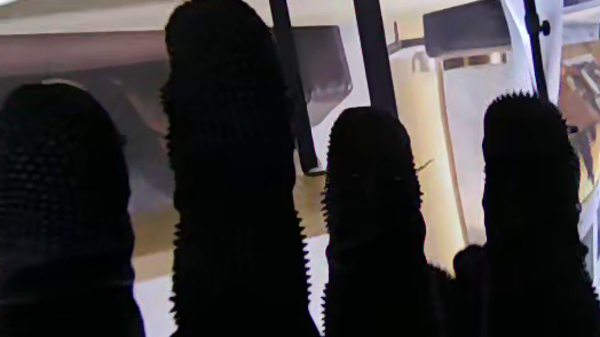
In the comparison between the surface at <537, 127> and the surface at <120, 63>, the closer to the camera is the surface at <537, 127>.
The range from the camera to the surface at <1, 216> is 9.6 centimetres.
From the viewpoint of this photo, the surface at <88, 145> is 9.6 centimetres away.
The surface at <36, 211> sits 9.5 centimetres from the camera.
